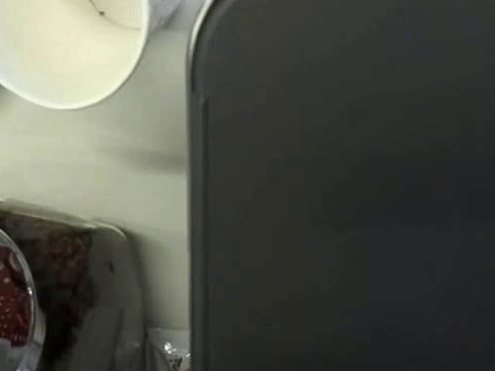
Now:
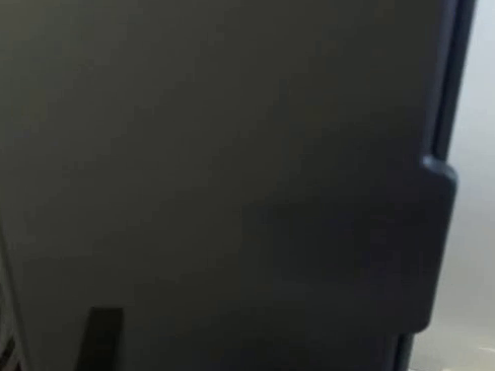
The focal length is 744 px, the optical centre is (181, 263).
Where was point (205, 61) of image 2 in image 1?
[413, 240]
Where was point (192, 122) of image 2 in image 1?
[393, 283]
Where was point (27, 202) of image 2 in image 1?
[235, 338]
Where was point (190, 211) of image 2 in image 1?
[379, 349]
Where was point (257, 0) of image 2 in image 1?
[463, 200]
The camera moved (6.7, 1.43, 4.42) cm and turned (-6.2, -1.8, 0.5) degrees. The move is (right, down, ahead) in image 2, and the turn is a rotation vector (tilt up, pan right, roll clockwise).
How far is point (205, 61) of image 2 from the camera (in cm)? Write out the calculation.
Match in image 1: (413, 240)
Lens distortion: small
With the camera's turn undone = (413, 240) rotated by (6.2, 1.8, -0.5) degrees = (441, 156)
Shift in x = 441 - 205 = 236 px
Pixels from centre = 441 - 181 = 260 px
Depth = (focal length * move right - pixels from centre * move ahead) / shift = (744 * 6.7 - 260 * 4.42) / 236 = (4984.8 - 1149.2) / 236 = 3835.6 / 236 = 16.3 cm
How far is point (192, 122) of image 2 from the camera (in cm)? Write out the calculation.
Match in image 1: (393, 283)
Lens distortion: small
With the camera's turn undone = (393, 283) rotated by (6.2, 1.8, -0.5) degrees = (419, 200)
Shift in x = 419 - 192 = 227 px
Pixels from centre = 419 - 181 = 238 px
Depth = (focal length * move right - pixels from centre * move ahead) / shift = (744 * 6.7 - 238 * 4.42) / 227 = (4984.8 - 1051.96) / 227 = 3932.84 / 227 = 17.3 cm
